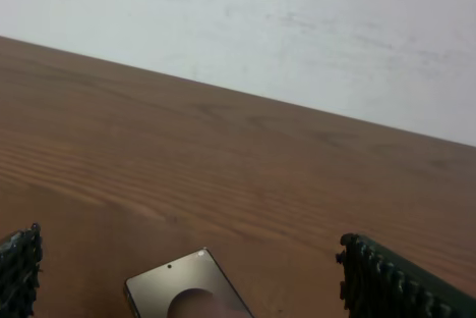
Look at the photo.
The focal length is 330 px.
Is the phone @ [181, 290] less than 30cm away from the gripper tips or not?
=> yes
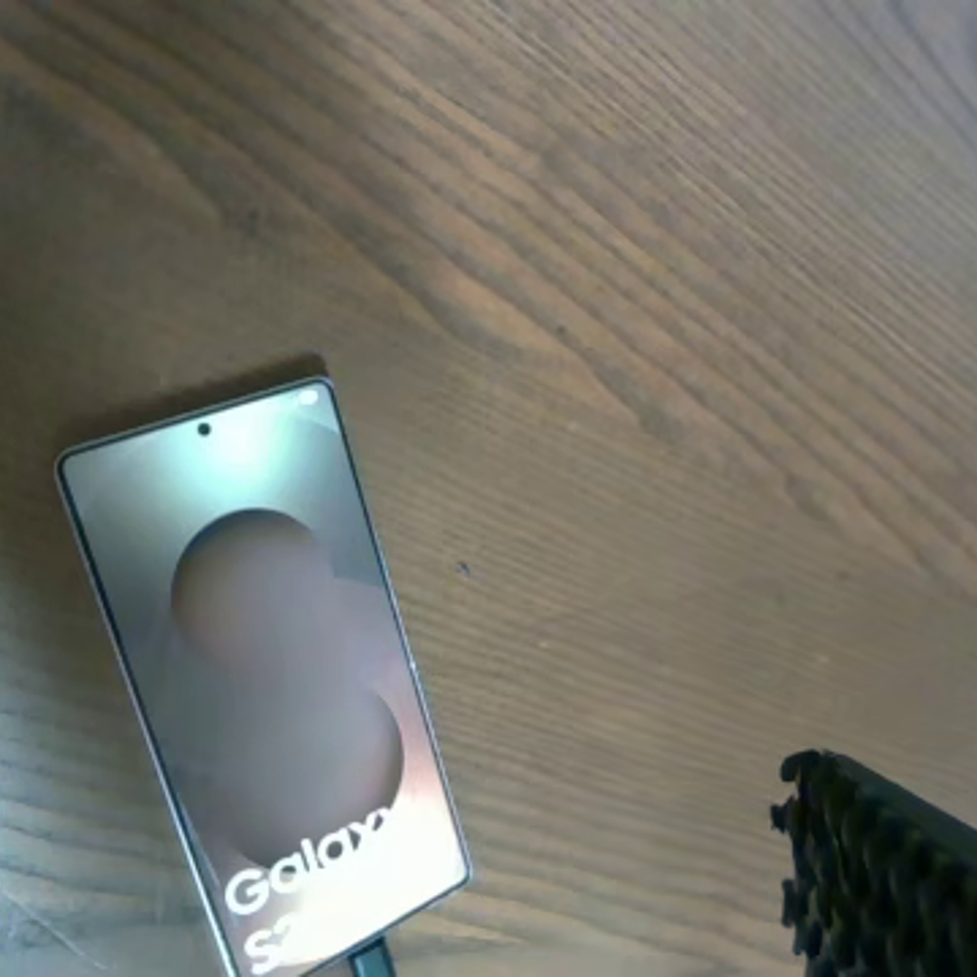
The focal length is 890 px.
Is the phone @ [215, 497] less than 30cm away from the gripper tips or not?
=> yes
